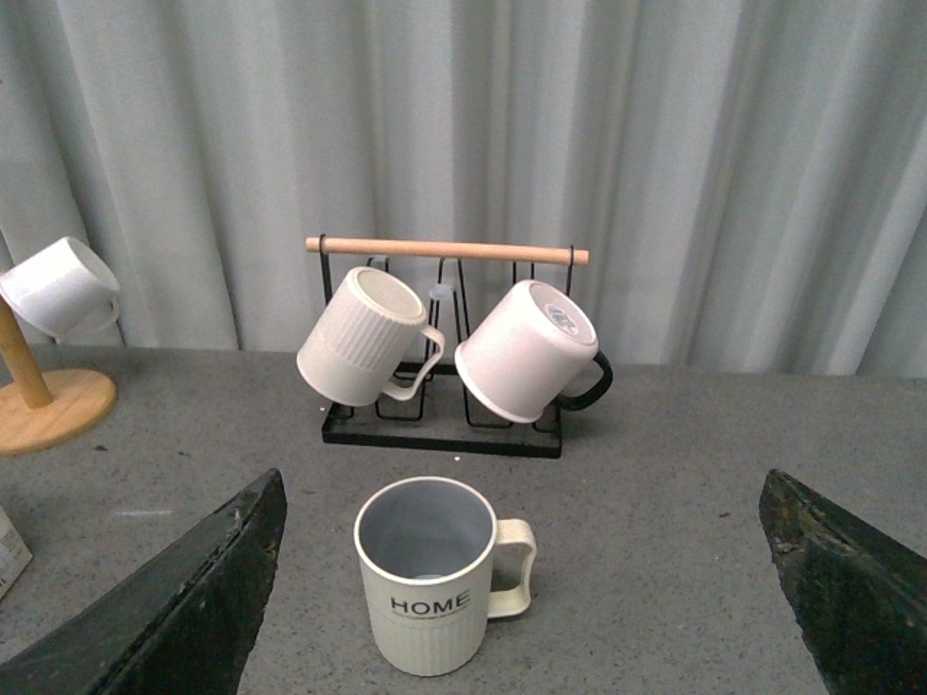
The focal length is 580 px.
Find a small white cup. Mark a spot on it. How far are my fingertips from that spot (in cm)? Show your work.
Where the fingertips would meet: pixel (509, 484), depth ≈ 10.0 cm
Small white cup: pixel (63, 288), depth ≈ 51.0 cm
Ahead = object depth − fingertip depth = 51.0 − 10.0 = 41.0 cm
Right of the fingertips ≈ -36.6 cm
Down from the fingertips ≈ -8.1 cm
Distance = √(ahead² + right² + down²) = √(41.0² + (-36.6)² + (-8.1)²) = 55.6 cm
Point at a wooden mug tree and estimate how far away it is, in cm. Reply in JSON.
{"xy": [47, 409], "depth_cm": 57.8}
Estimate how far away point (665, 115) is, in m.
0.572
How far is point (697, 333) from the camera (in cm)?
71.4
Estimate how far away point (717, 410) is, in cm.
61.7
